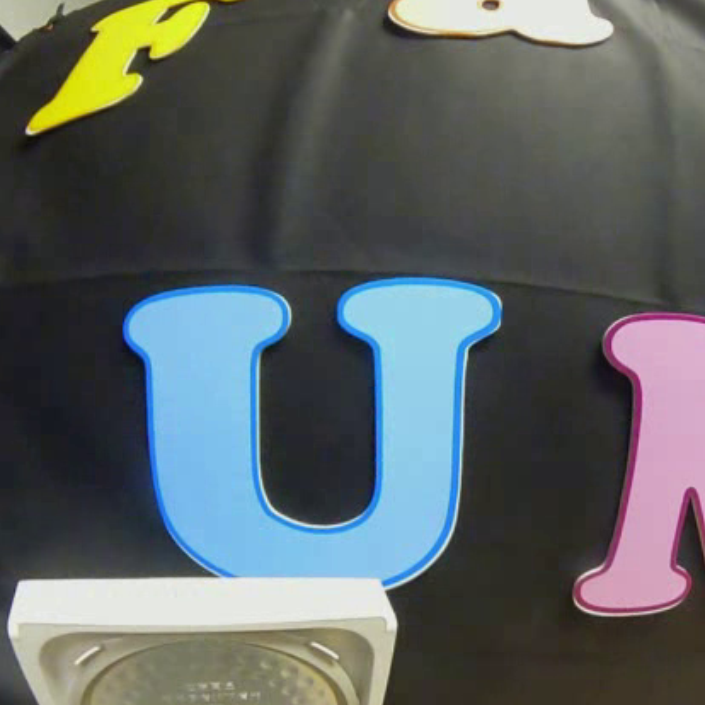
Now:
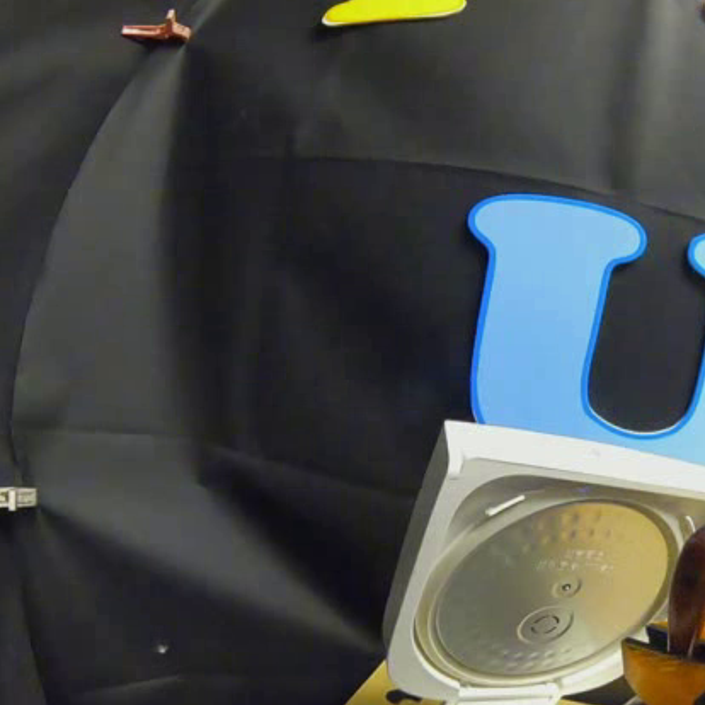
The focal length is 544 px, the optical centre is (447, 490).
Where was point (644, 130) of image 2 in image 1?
[289, 183]
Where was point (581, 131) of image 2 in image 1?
[225, 204]
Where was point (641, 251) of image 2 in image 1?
[287, 325]
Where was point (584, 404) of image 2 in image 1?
[264, 505]
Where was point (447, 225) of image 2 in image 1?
[110, 338]
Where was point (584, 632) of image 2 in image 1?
out of view
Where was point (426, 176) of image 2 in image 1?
[90, 288]
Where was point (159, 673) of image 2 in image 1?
out of view
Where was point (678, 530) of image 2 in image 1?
[305, 654]
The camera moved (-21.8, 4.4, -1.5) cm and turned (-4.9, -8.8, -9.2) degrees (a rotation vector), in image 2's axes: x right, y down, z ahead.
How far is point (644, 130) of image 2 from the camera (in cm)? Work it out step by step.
Same point in image 1: (289, 183)
Lens distortion: too large to triangulate
Depth by eye: about 39.4 cm
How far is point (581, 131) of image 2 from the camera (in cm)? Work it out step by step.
Same point in image 1: (225, 204)
Lens distortion: too large to triangulate
Depth by eye: about 40.8 cm
